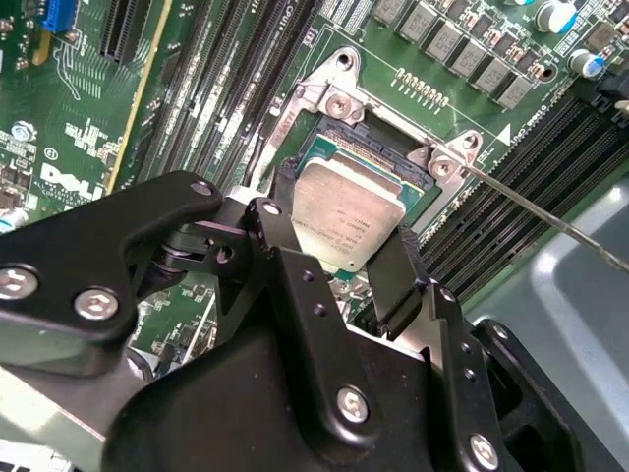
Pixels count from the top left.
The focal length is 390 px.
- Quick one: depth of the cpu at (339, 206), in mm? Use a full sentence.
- Along the camera's viewing axis, the cpu at (339, 206) is 147 mm out.
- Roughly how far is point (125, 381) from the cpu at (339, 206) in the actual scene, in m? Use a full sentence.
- The distance of point (125, 381) from the cpu at (339, 206) is about 0.099 m.
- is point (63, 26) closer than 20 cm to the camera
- yes
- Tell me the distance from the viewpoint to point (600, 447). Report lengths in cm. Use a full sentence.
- The camera is separated from point (600, 447) by 8.7 cm.
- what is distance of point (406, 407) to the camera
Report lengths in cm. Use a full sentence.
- The camera is separated from point (406, 407) by 7.8 cm.
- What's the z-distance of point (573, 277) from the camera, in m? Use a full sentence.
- Point (573, 277) lies at roughly 0.160 m from the camera.
